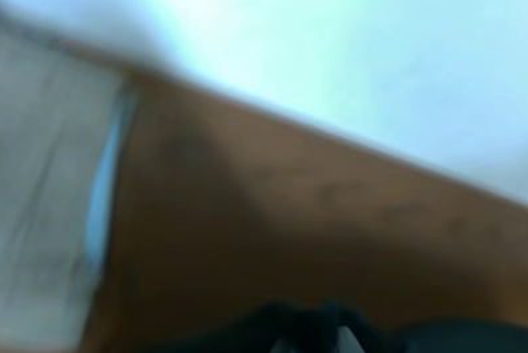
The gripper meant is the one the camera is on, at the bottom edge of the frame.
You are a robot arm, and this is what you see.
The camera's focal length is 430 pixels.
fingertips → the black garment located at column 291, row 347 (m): 0.015
